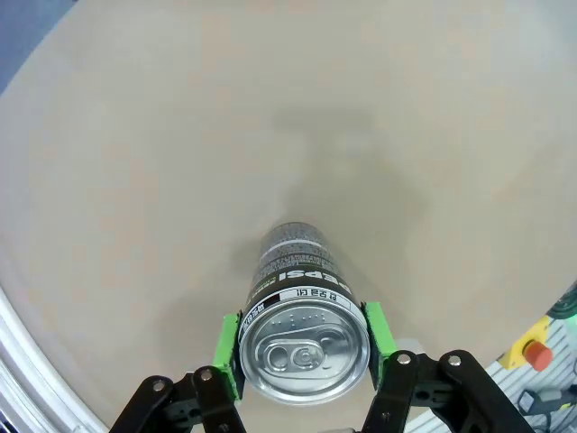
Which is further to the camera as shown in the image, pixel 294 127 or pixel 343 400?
pixel 343 400

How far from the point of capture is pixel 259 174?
0.26 m

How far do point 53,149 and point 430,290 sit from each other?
0.39m

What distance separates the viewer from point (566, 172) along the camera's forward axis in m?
0.26

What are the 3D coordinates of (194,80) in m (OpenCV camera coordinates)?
(-0.087, -0.131, 0.250)

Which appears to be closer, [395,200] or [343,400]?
[395,200]

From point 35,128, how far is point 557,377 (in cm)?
92.2

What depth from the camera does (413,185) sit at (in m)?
0.26

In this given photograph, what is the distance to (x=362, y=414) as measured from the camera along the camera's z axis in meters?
0.31

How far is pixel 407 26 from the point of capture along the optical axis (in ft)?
0.78

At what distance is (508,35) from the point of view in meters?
0.23

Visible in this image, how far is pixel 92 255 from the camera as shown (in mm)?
277

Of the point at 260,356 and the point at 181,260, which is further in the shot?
the point at 181,260

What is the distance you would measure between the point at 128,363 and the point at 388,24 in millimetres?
419

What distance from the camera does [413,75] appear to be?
0.25 m

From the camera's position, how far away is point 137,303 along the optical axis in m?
0.28

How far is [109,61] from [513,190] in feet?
1.33

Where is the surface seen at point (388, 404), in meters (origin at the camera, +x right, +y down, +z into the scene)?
(0.027, 0.049, 0.082)

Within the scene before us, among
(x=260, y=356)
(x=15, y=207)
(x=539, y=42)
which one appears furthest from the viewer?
(x=15, y=207)

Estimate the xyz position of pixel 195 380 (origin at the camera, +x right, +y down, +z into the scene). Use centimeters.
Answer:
(-3.4, 5.0, 10.1)

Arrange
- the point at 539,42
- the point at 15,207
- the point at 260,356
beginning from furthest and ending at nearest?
the point at 15,207
the point at 539,42
the point at 260,356

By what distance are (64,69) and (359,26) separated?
29.2 cm

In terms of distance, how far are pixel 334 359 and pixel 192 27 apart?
0.925 ft
